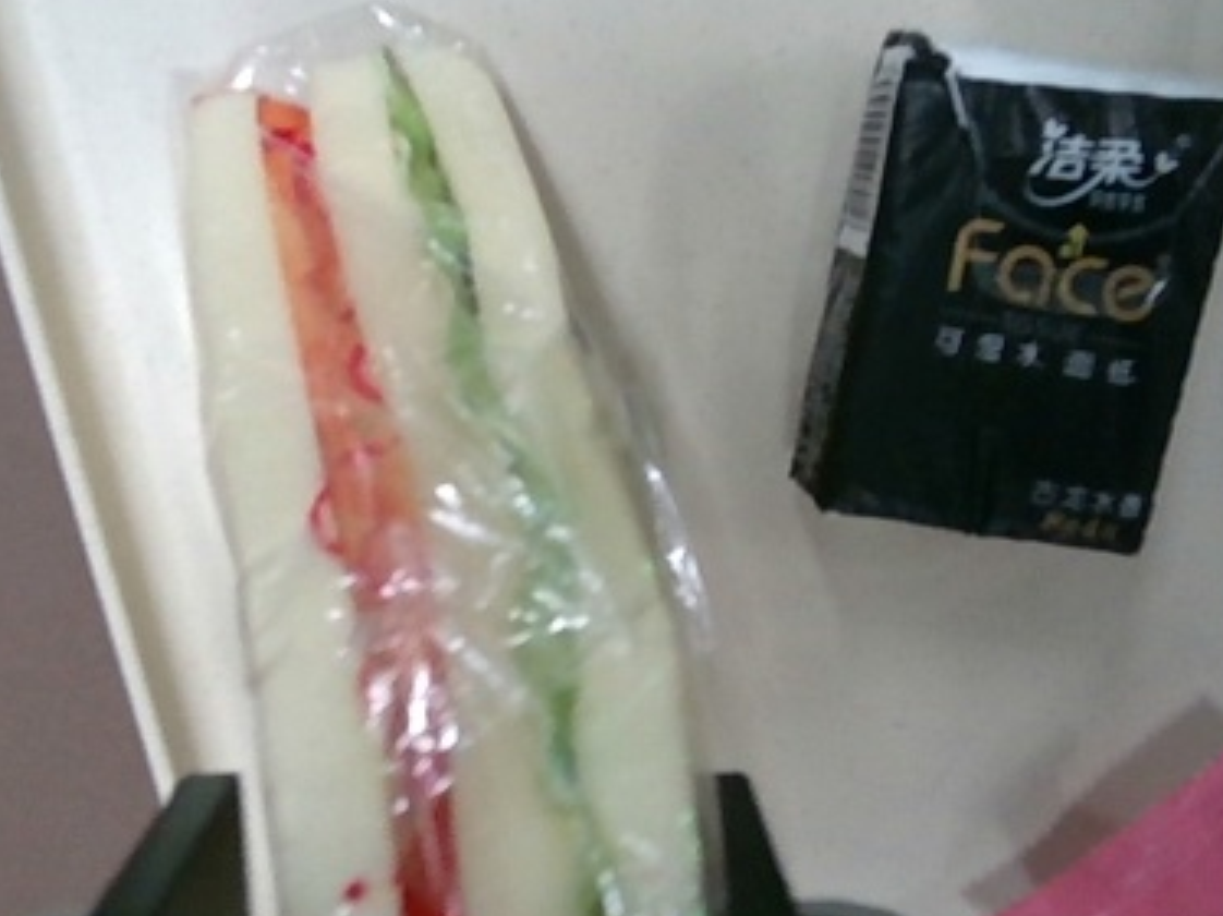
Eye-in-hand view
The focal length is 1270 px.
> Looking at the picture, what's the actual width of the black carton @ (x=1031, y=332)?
5.2 cm
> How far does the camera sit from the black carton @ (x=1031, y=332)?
17.8 cm
